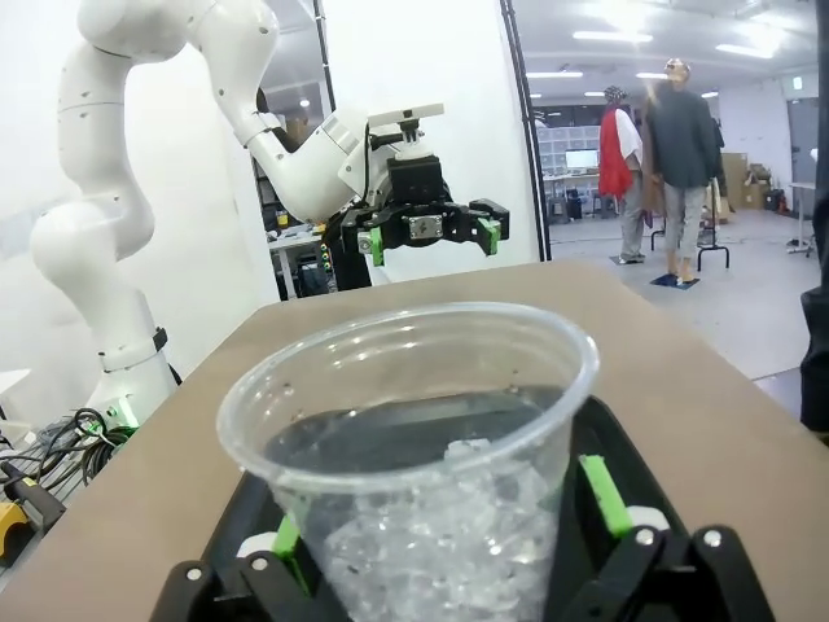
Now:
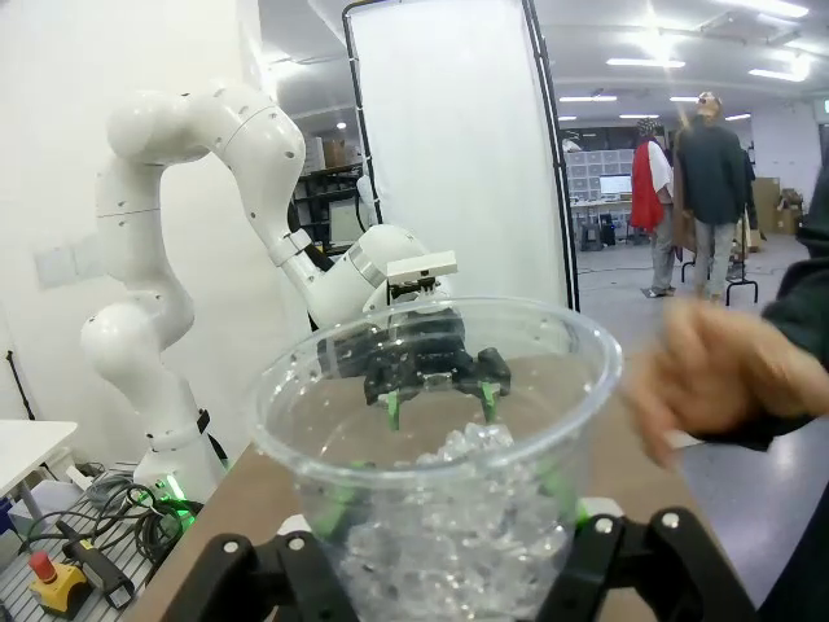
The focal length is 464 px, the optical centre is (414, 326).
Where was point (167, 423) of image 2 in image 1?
[121, 337]
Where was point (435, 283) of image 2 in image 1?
[418, 130]
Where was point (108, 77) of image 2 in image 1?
[74, 36]
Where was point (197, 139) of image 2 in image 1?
[169, 26]
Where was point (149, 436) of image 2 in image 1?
[101, 354]
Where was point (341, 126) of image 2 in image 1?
[304, 104]
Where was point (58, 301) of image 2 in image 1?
[20, 269]
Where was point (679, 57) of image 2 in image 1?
[647, 31]
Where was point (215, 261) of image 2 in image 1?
[178, 213]
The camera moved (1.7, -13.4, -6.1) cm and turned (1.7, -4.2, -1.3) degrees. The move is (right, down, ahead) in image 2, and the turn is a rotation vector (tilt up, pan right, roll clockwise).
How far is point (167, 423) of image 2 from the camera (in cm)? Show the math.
In image 1: (121, 337)
Lens distortion: too large to triangulate
Estimated depth ≈ 68.1 cm
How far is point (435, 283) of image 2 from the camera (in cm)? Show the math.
In image 1: (418, 130)
Lens distortion: too large to triangulate
Estimated depth ≈ 50.0 cm
